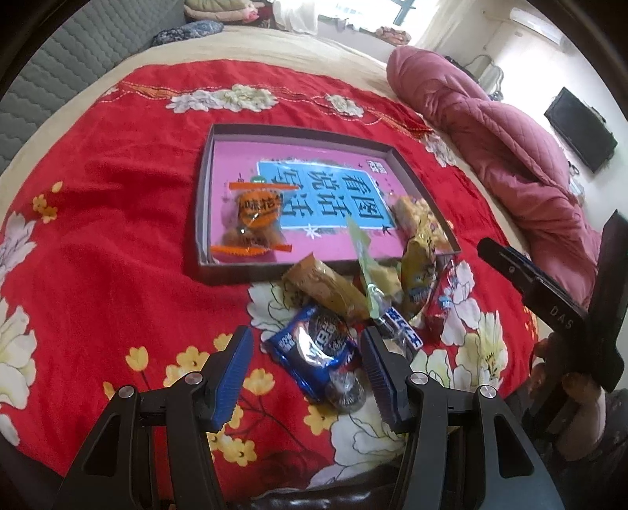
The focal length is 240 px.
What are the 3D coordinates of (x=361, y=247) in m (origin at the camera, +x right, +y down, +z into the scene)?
(0.038, -0.006, 0.195)

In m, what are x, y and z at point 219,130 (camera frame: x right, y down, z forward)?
(-0.127, -0.172, 0.282)

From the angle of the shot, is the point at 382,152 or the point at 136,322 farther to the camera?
the point at 382,152

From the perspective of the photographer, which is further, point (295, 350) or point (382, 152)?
point (382, 152)

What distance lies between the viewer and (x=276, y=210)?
204mm

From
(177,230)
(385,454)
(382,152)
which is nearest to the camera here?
(385,454)

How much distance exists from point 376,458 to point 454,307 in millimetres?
196

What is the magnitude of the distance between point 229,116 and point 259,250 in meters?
0.285

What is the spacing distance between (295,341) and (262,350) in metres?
0.027

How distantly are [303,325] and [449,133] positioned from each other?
88.4 centimetres

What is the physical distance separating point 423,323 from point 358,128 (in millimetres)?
381

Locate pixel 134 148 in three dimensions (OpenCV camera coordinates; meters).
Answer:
(-0.228, -0.141, 0.227)

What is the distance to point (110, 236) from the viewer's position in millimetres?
175

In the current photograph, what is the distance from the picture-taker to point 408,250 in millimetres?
197

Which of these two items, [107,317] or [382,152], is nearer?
[107,317]

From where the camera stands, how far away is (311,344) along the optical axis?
17.3 centimetres

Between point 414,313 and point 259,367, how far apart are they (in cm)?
15.9

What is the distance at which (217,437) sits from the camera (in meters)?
0.118

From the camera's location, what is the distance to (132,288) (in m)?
0.149

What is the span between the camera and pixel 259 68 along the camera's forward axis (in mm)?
472

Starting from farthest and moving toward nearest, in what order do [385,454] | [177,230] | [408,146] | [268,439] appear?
1. [408,146]
2. [177,230]
3. [385,454]
4. [268,439]

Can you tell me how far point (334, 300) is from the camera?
0.190 metres

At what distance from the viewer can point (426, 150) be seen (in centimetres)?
49.5
